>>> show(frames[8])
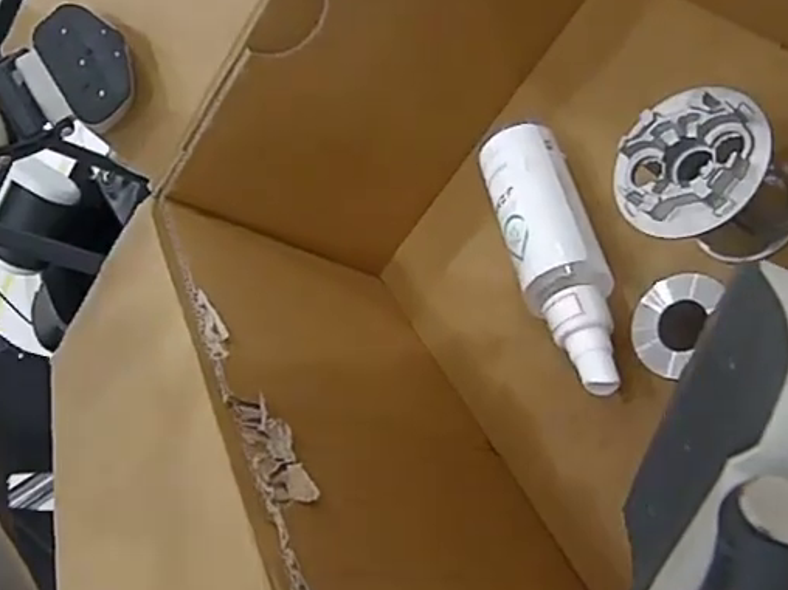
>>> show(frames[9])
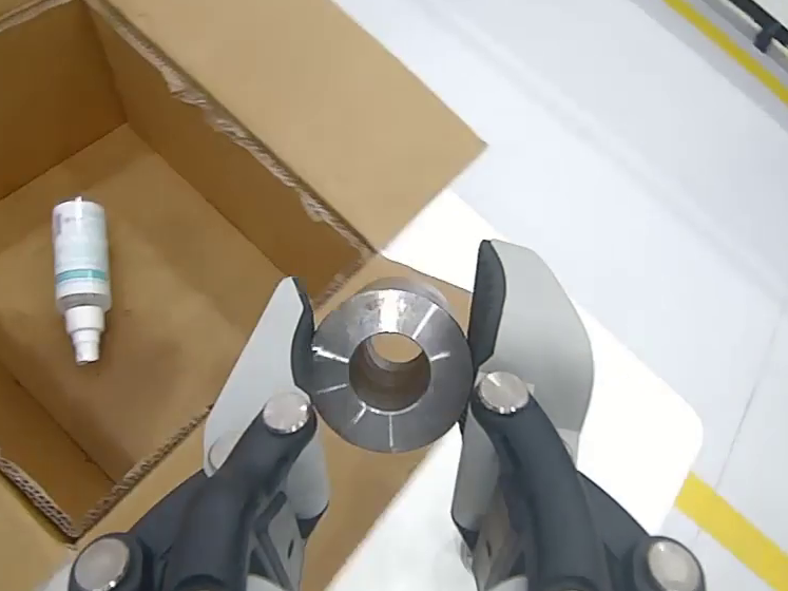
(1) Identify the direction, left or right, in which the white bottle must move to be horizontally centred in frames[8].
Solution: left
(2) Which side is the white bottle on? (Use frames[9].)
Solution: left
